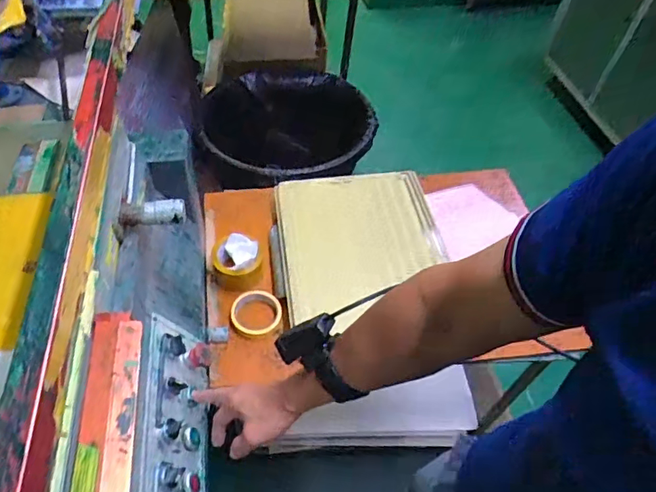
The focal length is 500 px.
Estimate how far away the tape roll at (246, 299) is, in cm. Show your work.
Endpoints: (229, 314), (282, 314)
Real size ≈ 9.8 cm
Size in the image = 282 - 229 = 53 px
Depth = focal length × real size / size in the image = 500 × 9.8 / 53 = 92.5 cm
